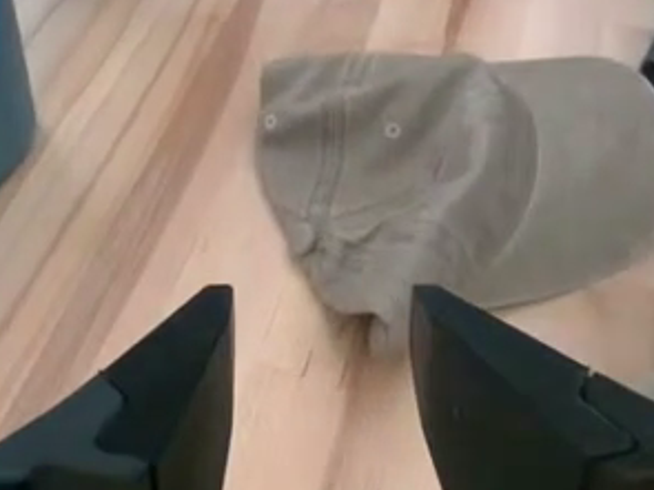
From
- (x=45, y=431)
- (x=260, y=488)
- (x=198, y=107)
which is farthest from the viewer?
(x=198, y=107)

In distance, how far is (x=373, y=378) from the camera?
1.065 feet

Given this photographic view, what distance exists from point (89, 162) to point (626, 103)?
282 millimetres

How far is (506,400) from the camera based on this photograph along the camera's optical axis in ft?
0.25

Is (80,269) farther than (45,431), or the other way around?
(80,269)

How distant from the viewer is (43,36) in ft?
1.46

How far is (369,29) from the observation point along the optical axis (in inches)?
17.93

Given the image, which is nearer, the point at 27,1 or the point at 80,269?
the point at 80,269

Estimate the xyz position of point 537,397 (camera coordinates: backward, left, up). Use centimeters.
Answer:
(-7.2, -2.0, -1.4)

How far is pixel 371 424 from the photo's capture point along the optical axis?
1.025ft

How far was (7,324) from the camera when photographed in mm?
330

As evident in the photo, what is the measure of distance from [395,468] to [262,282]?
0.10 metres

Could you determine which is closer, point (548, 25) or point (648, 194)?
point (648, 194)

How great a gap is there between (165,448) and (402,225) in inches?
9.94

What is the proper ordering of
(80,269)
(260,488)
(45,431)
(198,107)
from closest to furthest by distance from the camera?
(45,431)
(260,488)
(80,269)
(198,107)

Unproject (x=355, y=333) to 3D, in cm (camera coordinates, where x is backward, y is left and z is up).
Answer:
(-33.6, -1.2, -4.0)

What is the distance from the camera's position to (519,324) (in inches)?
13.46

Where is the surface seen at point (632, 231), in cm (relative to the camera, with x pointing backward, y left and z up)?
(-35.9, -14.6, 0.7)

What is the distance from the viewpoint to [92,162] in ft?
1.27

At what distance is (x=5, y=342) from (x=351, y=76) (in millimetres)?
211

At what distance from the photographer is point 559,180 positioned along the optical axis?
344 millimetres

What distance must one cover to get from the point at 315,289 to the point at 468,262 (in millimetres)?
74

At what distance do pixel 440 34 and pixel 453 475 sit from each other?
40.0cm
